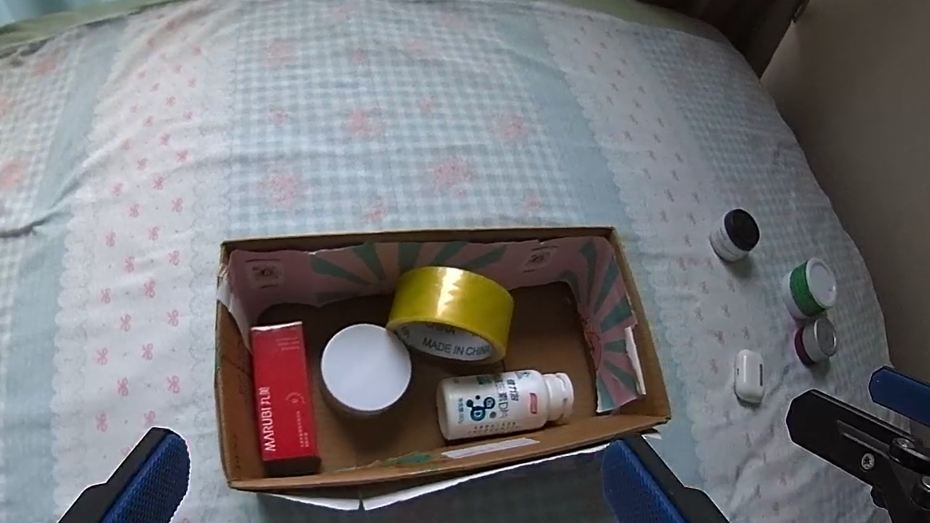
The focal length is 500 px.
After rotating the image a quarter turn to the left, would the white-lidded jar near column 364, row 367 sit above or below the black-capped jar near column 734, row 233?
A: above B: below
B
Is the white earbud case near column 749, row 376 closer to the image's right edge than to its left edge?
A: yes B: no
A
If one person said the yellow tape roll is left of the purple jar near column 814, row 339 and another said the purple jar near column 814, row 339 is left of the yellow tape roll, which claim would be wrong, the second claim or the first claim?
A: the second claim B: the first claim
A
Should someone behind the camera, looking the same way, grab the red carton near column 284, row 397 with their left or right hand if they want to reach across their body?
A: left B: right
B
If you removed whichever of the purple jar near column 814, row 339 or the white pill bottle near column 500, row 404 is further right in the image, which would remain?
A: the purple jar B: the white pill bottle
B
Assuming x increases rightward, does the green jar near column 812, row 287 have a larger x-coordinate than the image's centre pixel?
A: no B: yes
B
